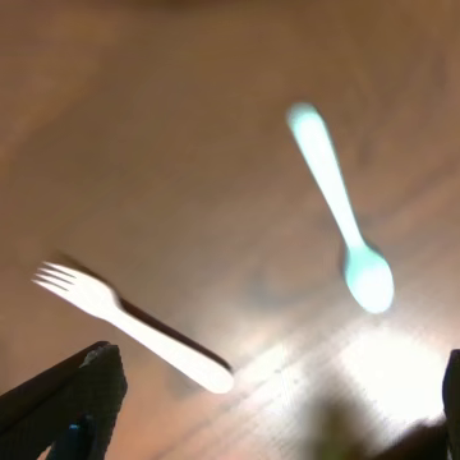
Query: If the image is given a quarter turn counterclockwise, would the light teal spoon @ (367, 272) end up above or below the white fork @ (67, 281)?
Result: Above.
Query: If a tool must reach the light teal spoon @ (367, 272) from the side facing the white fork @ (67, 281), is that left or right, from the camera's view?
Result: Left.
